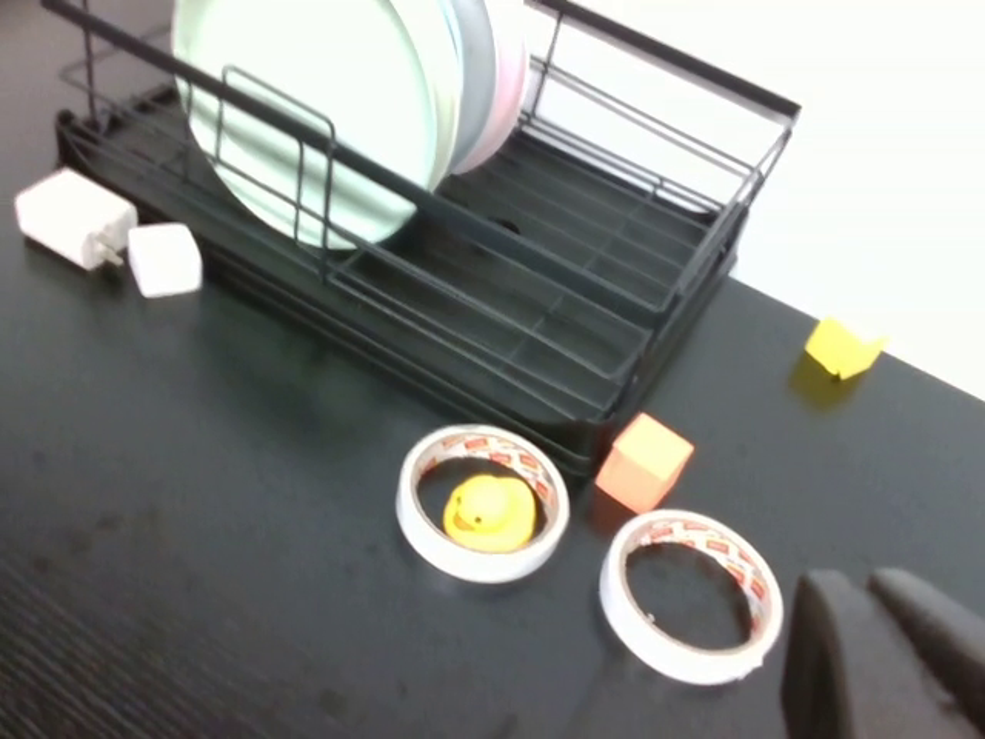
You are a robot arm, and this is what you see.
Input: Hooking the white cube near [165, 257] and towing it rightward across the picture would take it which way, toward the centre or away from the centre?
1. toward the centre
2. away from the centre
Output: 1
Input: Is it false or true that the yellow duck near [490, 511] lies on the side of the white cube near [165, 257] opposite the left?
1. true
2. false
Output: 1
